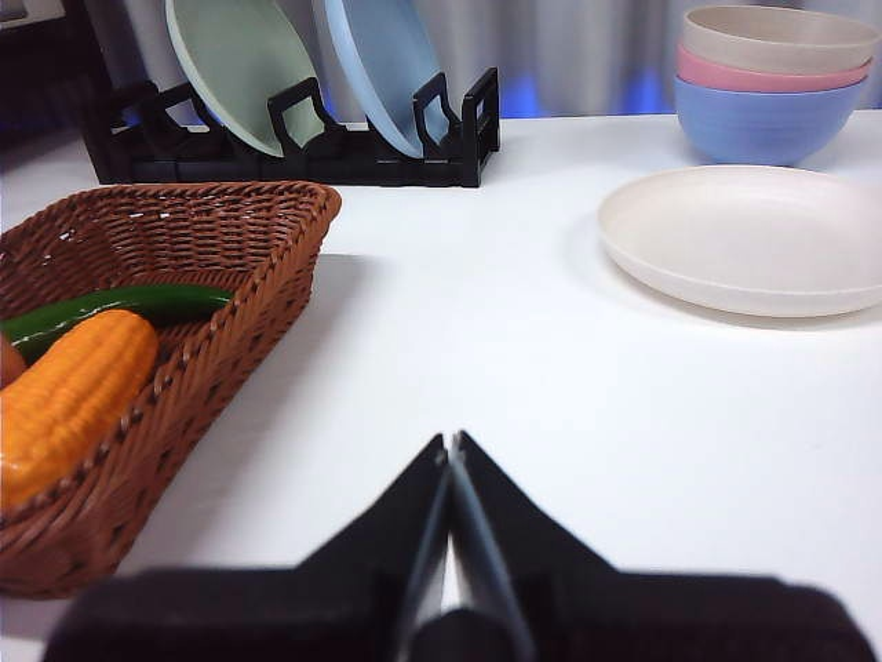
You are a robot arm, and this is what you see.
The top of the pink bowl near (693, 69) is 9.4 cm above the work surface.
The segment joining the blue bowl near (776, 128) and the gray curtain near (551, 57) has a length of 32.4 cm.
